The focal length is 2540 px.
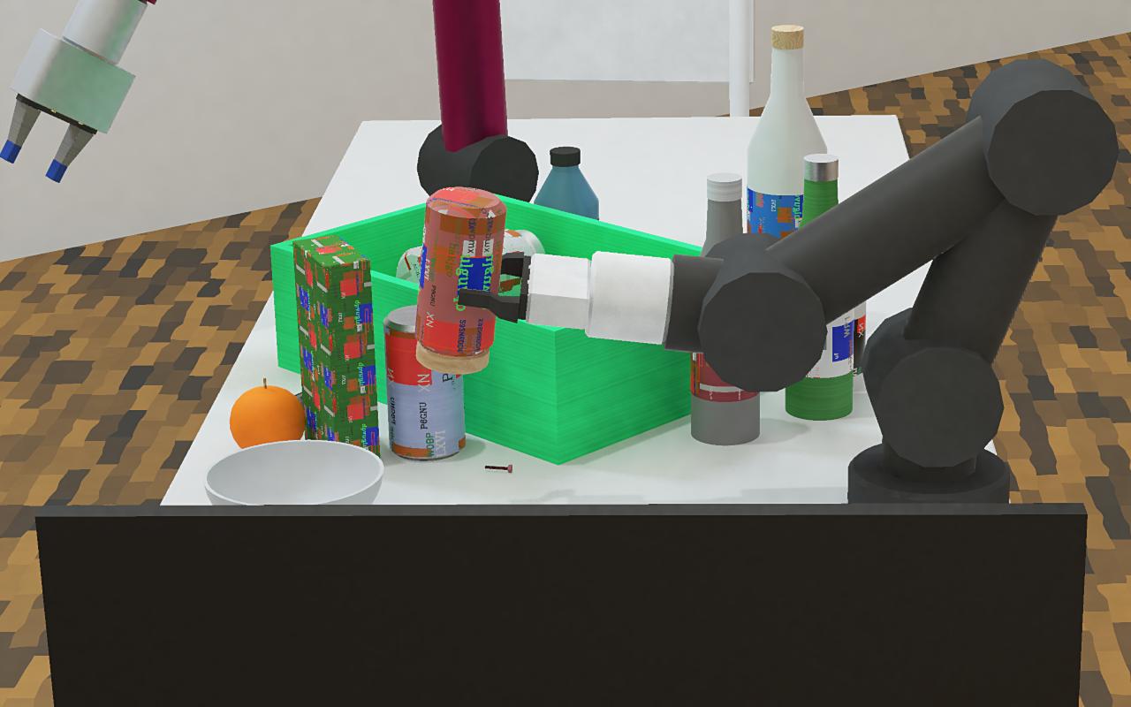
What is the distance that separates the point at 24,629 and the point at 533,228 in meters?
1.16

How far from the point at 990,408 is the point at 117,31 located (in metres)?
0.89

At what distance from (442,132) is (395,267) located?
0.794ft

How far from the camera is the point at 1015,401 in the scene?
13.106 ft

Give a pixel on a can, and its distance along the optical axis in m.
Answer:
[420,397], 2.145 m

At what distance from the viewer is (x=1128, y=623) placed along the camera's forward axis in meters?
3.22

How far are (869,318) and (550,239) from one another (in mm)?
325

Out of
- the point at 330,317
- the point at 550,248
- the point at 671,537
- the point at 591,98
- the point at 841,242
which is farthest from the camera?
the point at 591,98

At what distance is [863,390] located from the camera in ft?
7.58

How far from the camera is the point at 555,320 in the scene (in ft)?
6.38

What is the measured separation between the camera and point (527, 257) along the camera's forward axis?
79.45 inches

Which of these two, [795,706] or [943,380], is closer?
[795,706]

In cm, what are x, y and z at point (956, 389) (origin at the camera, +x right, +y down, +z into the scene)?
(30.2, 2.8, 195.9)

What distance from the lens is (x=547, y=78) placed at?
3.64 meters

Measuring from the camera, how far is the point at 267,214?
5121 mm

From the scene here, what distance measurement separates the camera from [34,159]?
4838 mm

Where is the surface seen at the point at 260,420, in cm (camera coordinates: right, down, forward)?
(-25.9, 5.7, 215.1)

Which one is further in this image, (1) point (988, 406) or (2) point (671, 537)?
(1) point (988, 406)

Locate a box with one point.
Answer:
(336,342)
